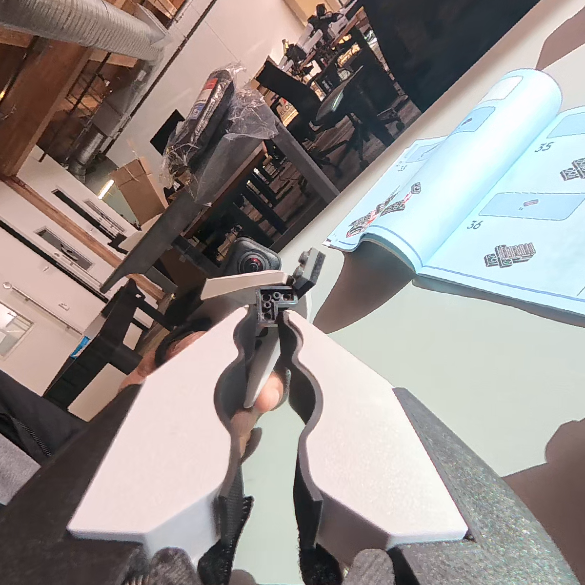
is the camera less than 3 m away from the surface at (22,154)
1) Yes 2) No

2)

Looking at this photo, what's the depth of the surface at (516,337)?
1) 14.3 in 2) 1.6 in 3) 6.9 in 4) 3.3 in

3)

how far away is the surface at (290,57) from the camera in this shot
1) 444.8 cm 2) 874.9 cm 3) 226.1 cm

1)

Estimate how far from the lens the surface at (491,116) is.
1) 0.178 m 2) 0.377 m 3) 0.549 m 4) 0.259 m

4)

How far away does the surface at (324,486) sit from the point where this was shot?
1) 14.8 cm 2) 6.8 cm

2)

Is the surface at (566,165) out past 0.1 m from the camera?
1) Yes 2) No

1)

